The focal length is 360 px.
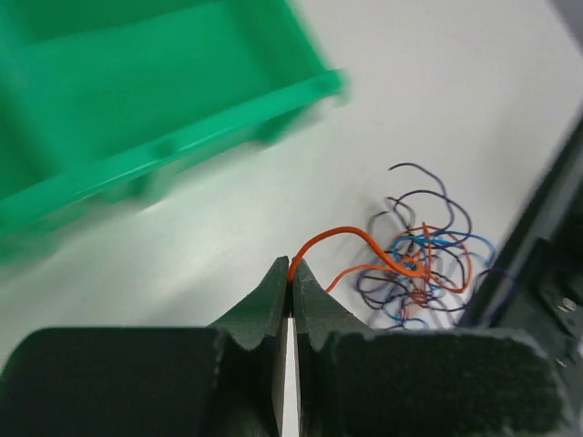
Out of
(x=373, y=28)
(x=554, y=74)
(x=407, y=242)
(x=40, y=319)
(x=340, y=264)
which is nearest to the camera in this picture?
(x=40, y=319)

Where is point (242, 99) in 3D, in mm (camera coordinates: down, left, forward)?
(-86, 35, 247)

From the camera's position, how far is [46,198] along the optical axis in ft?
0.394

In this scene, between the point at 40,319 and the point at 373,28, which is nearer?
the point at 40,319

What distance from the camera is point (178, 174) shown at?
220 mm

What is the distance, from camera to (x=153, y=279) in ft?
0.674

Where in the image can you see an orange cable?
(344, 229)

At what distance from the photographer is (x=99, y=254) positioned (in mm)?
196

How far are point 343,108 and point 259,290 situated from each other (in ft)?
0.717

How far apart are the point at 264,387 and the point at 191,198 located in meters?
0.183

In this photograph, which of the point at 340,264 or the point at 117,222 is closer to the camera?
the point at 117,222

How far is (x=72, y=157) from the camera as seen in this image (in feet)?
0.414

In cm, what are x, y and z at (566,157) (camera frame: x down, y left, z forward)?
(-7.7, -31.6, 41.0)

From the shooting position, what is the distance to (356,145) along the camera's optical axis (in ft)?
0.936

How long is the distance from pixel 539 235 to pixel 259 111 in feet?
1.110

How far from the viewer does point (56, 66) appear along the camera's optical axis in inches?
7.89

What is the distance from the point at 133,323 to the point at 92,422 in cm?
18.8

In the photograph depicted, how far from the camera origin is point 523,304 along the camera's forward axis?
33.1 centimetres
